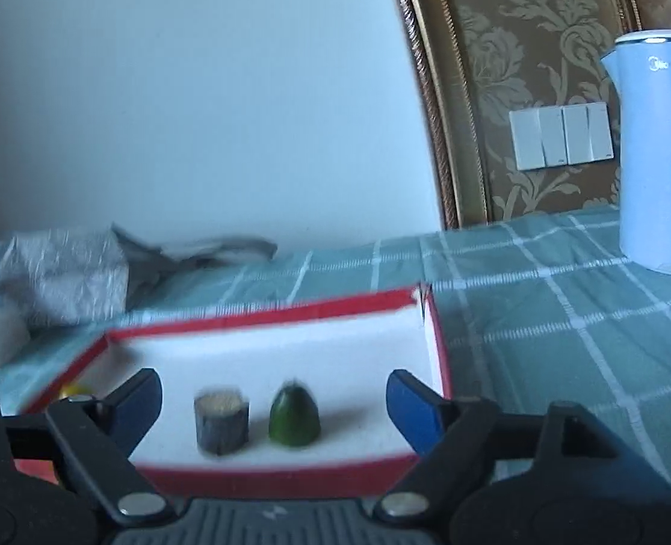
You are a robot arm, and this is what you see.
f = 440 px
* **depth at the cylinder at (221,423):** 25.8 cm
* **depth at the tray at (278,314):** 39.2 cm
* **depth at point (247,13):** 66.0 cm
* **depth at point (158,118):** 74.0 cm
* **depth at point (62,106):** 74.2 cm
